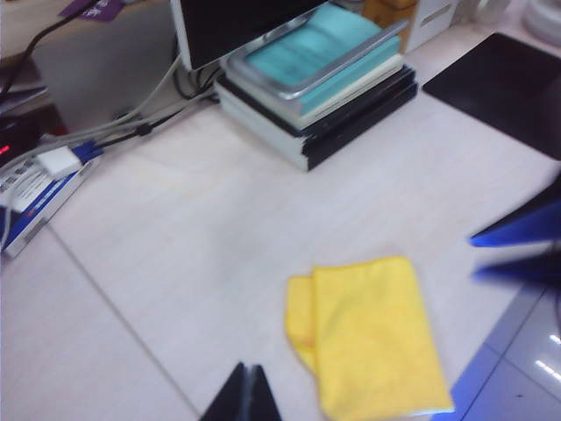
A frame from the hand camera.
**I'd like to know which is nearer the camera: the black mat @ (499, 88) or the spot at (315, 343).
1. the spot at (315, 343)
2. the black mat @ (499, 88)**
1.

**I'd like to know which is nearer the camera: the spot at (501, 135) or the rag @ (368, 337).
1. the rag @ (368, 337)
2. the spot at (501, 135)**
1.

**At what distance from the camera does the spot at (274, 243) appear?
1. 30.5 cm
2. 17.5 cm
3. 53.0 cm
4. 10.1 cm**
3.

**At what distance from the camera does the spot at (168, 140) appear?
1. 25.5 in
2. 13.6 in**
1.

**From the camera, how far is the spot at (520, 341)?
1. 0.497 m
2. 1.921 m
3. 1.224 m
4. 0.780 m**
3.

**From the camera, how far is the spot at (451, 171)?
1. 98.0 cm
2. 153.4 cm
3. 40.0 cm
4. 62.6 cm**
4.

